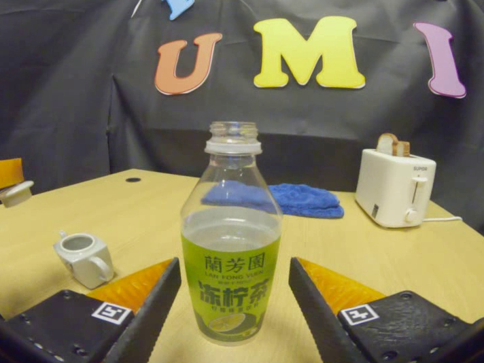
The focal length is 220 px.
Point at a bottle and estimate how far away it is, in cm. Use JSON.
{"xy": [232, 215], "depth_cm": 11.6}
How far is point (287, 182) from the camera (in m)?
0.71
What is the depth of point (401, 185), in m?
0.35
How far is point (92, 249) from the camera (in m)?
0.20
